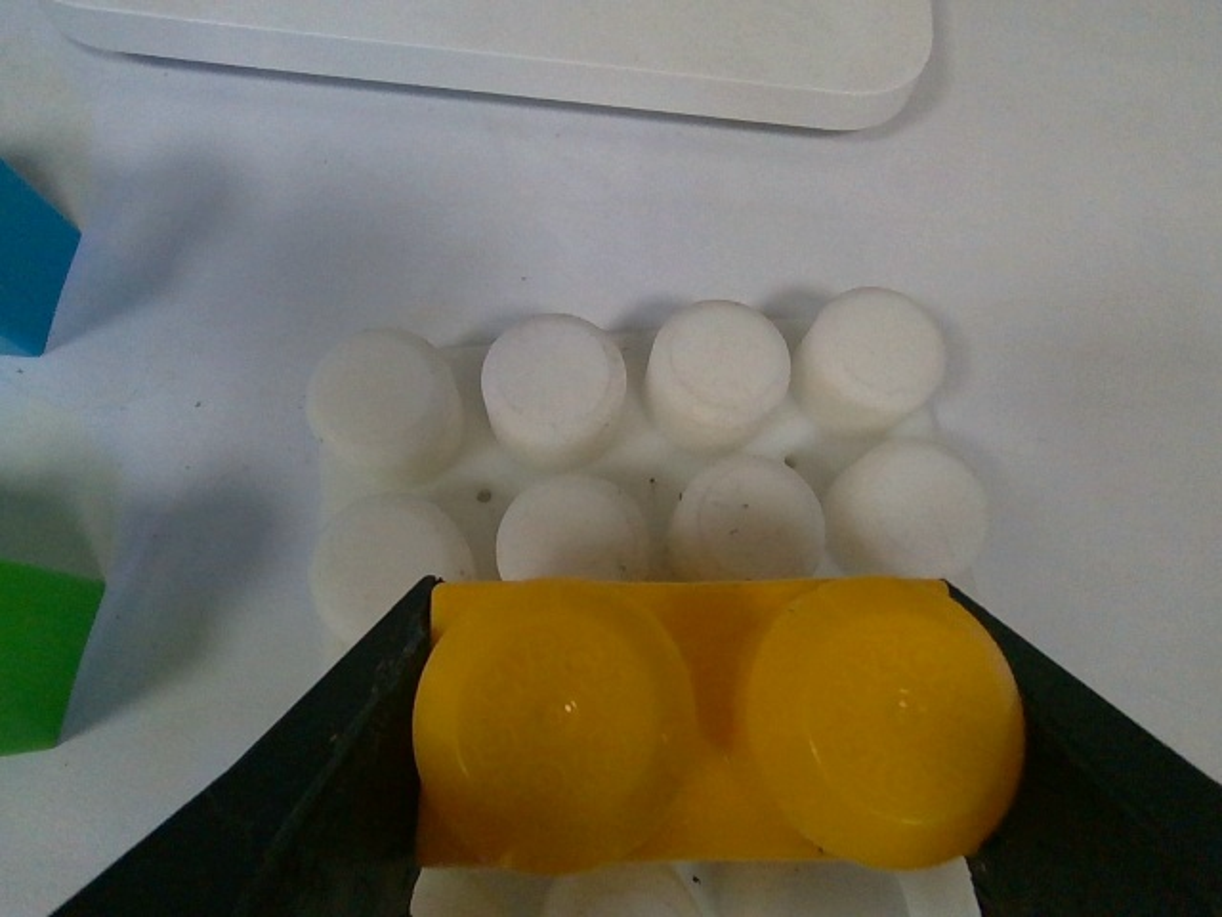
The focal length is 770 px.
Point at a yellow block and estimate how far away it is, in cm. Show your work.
Pixel: (600, 725)
Edges: (413, 727), (1022, 723)
Span in the image = sqrt((1022 - 413)**2 + (727 - 723)**2) = 609 px
Real span ~ 5.7 cm
Depth = focal length * real span / span in the image = 770 * 5.7 / 609 = 7.2 cm
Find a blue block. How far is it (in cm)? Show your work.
Pixel: (41, 239)
Edges: (40, 197), (40, 354)
Span in the image = 354 - 197 = 157 px
Real span ~ 3.1 cm
Depth = focal length * real span / span in the image = 770 * 3.1 / 157 = 15.2 cm
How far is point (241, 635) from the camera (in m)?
0.142
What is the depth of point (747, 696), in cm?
7.5
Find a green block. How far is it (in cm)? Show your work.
Pixel: (48, 610)
Edges: (52, 572), (52, 746)
Span in the image = 746 - 572 = 174 px
Real span ~ 3.1 cm
Depth = focal length * real span / span in the image = 770 * 3.1 / 174 = 13.7 cm
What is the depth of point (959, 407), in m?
0.170
